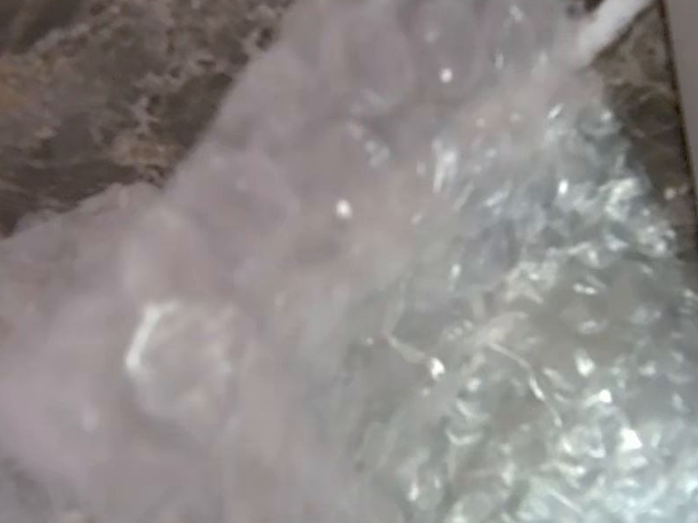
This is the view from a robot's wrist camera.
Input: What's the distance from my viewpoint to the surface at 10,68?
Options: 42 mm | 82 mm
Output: 82 mm
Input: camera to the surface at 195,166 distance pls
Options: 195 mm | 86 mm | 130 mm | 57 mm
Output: 86 mm
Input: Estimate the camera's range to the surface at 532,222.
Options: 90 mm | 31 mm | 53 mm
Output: 90 mm
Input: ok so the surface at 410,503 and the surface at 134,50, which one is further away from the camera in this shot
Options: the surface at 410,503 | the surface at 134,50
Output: the surface at 410,503
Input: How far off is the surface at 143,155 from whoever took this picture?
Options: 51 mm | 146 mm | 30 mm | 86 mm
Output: 86 mm
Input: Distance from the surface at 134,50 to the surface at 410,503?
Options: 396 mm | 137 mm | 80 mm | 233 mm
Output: 80 mm
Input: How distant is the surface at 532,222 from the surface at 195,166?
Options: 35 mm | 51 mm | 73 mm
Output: 51 mm
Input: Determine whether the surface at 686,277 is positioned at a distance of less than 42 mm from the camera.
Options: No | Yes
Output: No
